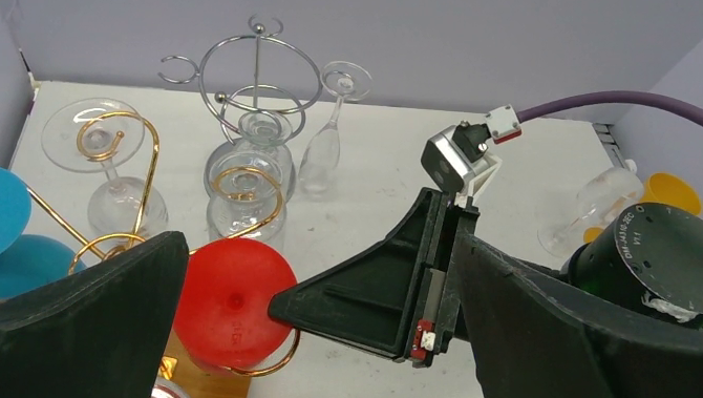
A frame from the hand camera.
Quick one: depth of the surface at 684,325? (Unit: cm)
About 19.7 centimeters from the camera.
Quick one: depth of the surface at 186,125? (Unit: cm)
About 77.2 centimeters from the camera.
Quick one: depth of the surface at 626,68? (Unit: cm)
About 90.8 centimeters from the camera.
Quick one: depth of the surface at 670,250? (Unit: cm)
About 20.3 centimeters from the camera.
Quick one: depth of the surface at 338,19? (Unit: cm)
About 73.0 centimeters from the camera.
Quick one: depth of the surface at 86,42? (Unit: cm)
About 70.7 centimeters from the camera.
